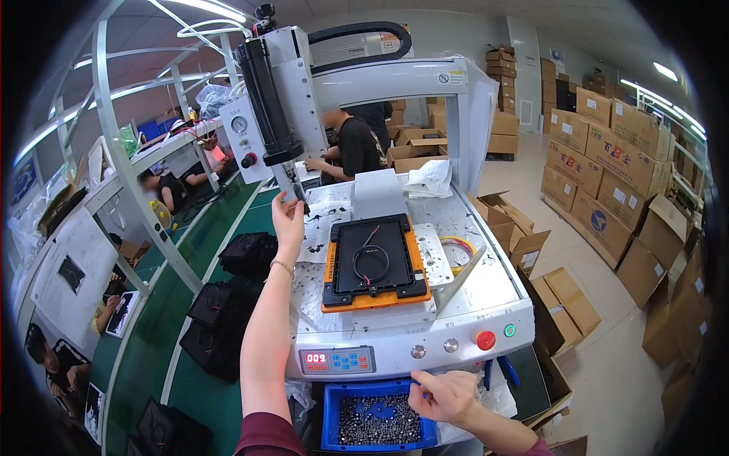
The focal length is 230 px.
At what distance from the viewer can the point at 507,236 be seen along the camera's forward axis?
89.4cm

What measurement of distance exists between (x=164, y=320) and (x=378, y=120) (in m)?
2.339

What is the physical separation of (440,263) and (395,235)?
0.298ft

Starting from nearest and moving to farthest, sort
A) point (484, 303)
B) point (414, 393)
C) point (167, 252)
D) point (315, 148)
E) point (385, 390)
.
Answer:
1. point (414, 393)
2. point (484, 303)
3. point (385, 390)
4. point (315, 148)
5. point (167, 252)

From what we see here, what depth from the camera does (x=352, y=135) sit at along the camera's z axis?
1.116 metres

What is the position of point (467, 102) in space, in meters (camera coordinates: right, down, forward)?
(0.254, -0.341, 0.457)

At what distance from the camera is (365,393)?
370mm

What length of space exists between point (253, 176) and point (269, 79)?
0.285 metres

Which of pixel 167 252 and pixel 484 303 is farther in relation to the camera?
pixel 167 252

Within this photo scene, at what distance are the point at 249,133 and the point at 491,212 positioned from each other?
110.1 centimetres

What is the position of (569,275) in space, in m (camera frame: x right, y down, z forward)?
(1.224, 0.197, 0.973)

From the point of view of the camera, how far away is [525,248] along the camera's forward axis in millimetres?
887

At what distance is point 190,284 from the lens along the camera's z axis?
2.228 ft

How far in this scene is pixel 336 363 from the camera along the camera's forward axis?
0.314m

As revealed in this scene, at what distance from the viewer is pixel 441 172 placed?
0.624 metres

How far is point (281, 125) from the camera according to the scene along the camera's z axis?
1.200ft

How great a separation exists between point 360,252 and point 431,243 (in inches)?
4.81

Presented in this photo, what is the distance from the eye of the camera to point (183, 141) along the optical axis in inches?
27.11

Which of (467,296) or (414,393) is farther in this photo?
(467,296)

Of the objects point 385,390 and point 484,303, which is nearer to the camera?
point 484,303

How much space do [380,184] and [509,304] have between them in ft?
1.405

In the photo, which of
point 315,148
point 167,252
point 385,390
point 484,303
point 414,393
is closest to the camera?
point 414,393

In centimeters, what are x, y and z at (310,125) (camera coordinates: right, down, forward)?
(-10.5, -22.9, 41.1)
